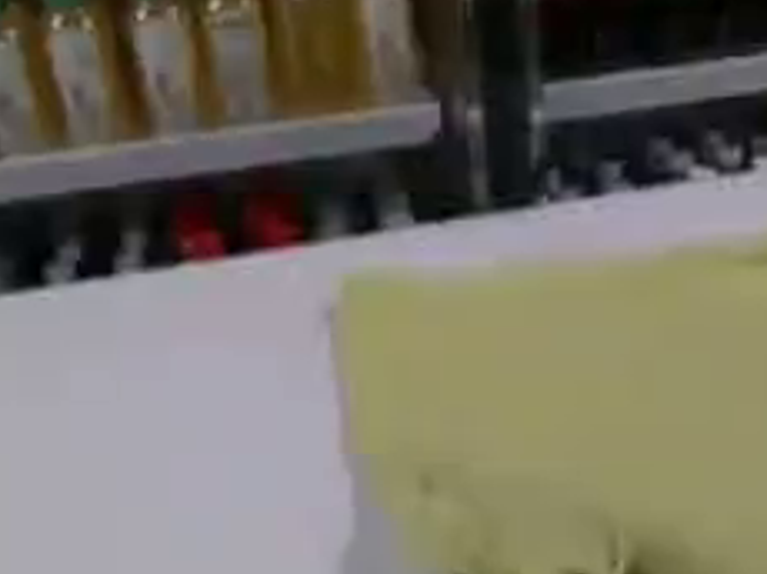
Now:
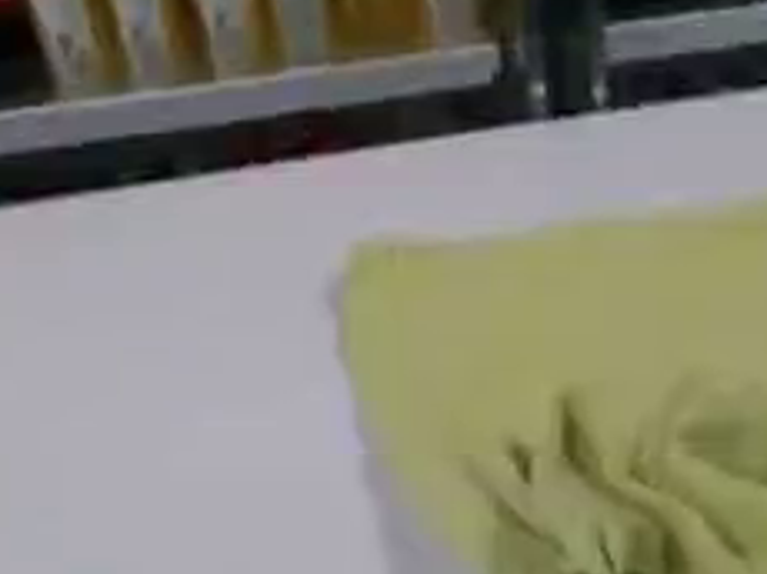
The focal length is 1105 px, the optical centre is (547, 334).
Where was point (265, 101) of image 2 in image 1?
[207, 158]
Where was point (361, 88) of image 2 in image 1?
[304, 146]
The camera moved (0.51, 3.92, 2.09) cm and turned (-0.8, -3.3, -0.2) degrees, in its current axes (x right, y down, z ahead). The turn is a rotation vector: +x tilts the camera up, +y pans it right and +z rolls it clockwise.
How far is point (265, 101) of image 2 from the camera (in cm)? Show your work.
In image 1: (207, 158)
Lens distortion: small
Corrected for the turn = (207, 158) rotated by (0.8, 3.3, 0.2) degrees = (275, 144)
Disparity in y = 144 - 101 = 43 px
Pixels from centre = 144 - 334 = -190 px
Depth = (focal length * move down - pixels from centre * move ahead) / disparity = (1105 * 3.92 - (-190) * 2.09) / 43 = (4331.6 - (-397.1)) / 43 = 4728.7 / 43 = 110.0 cm
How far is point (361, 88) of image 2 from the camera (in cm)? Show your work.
In image 1: (304, 146)
Lens distortion: small
Corrected for the turn = (304, 146) rotated by (0.8, 3.3, 0.2) degrees = (370, 131)
Disparity in y = 131 - 88 = 43 px
Pixels from centre = 131 - 334 = -203 px
Depth = (focal length * move down - pixels from centre * move ahead) / disparity = (1105 * 3.92 - (-203) * 2.09) / 43 = (4331.6 - (-424.27)) / 43 = 4755.87 / 43 = 110.6 cm
